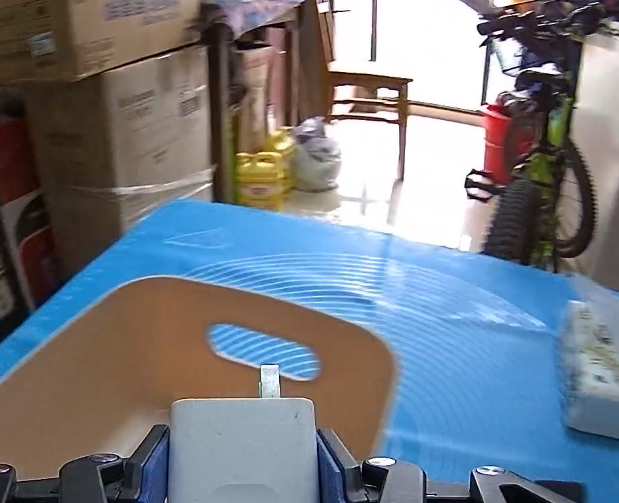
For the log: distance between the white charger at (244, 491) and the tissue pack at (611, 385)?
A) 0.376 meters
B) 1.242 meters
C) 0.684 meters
A

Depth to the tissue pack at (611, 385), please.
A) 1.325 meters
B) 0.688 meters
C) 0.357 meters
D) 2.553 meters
C

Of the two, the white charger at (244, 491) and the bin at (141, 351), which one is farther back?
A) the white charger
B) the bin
B

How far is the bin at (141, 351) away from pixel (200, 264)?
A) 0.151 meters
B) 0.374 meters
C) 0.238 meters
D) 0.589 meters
C

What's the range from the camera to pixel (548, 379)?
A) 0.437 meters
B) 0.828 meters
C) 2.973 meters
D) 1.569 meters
A

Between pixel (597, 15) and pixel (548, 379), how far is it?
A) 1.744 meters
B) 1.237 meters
B

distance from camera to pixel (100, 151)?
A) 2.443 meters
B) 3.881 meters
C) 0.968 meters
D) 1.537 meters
C

